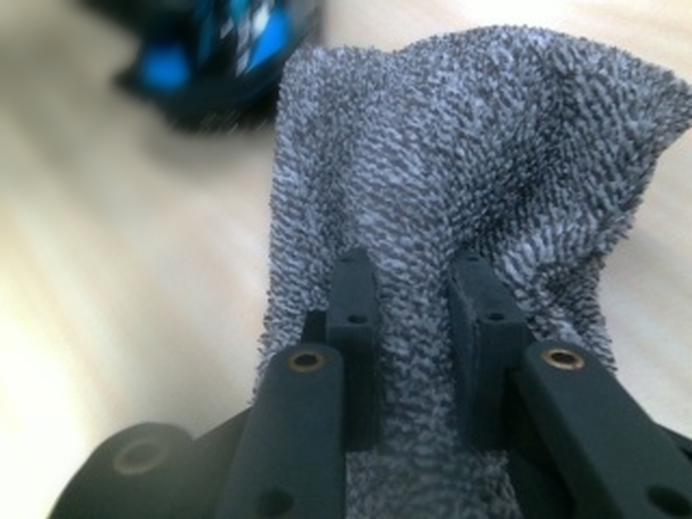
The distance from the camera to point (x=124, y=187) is 185 mm.
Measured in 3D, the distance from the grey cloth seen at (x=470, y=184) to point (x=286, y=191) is 39 mm.
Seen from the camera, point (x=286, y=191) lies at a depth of 103 mm.
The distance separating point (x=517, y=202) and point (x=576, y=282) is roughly 20 mm.
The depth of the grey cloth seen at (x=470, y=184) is 89 mm.
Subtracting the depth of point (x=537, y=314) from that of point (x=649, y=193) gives 55 mm.
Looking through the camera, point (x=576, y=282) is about 94 mm away.
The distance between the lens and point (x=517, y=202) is 93 mm.
